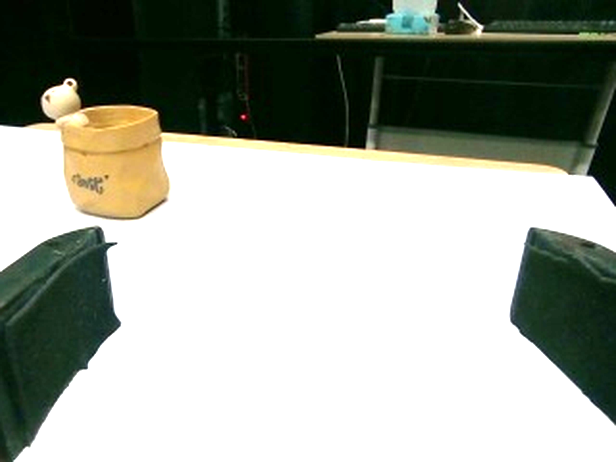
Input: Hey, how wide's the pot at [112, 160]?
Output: 76 mm
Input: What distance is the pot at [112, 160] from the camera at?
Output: 317 mm
